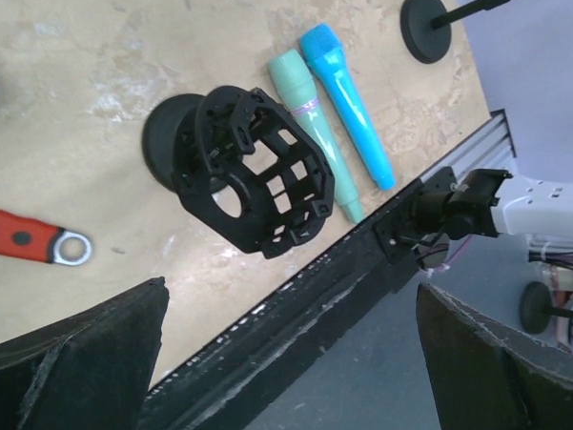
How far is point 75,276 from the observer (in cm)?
39.8

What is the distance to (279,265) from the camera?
514mm

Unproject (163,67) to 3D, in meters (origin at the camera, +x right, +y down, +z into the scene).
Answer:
(-0.128, -0.154, 0.438)

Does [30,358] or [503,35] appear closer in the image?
[30,358]

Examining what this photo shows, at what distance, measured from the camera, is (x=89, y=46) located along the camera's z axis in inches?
15.82

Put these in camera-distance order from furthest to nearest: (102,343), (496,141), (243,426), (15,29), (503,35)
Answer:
(496,141)
(503,35)
(243,426)
(15,29)
(102,343)

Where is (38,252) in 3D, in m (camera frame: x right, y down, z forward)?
(-0.216, 0.033, 0.370)

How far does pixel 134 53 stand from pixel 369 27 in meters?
0.337

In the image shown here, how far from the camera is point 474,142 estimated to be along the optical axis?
71.9 cm

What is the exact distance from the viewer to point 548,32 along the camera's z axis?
64.3 cm

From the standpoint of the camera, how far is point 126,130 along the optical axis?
0.420 m

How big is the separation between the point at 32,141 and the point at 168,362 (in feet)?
0.829

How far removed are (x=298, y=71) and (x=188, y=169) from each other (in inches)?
11.34

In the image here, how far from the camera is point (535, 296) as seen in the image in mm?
797

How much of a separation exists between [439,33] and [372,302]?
44.4 cm

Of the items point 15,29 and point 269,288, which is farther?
point 269,288

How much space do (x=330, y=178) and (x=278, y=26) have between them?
328 mm

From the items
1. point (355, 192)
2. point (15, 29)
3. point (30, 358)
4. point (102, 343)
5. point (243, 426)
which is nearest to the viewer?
point (30, 358)

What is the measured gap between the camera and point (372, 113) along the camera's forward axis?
1.948 feet

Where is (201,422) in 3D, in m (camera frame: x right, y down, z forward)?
(-0.093, 0.230, 0.455)

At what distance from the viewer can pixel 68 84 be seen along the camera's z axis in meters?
0.393

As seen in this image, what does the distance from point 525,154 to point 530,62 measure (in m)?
0.179

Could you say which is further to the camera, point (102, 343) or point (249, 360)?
point (249, 360)
